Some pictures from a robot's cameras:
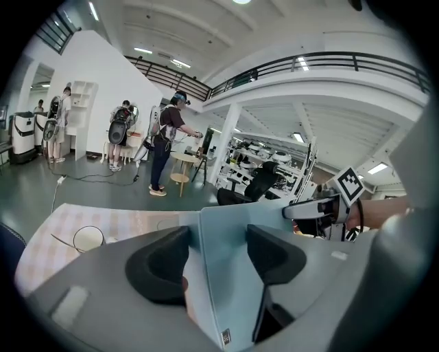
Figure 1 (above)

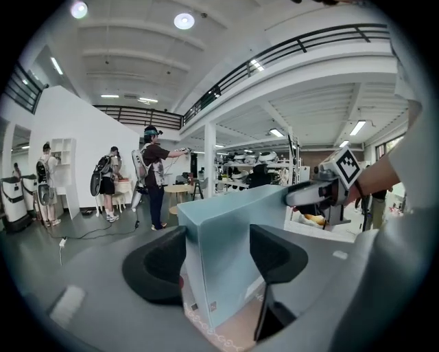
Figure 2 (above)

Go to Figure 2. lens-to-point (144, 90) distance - 3.9 metres
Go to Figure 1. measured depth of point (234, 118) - 2.4 metres
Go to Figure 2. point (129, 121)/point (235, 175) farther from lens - point (129, 121)
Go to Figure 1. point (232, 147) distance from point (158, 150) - 1.5 metres
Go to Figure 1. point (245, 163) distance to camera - 2.2 metres
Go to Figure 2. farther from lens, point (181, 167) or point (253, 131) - point (181, 167)
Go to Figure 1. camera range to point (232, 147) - 2.2 metres
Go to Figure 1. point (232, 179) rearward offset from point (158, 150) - 0.4 metres
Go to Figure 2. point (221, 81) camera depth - 2.3 metres
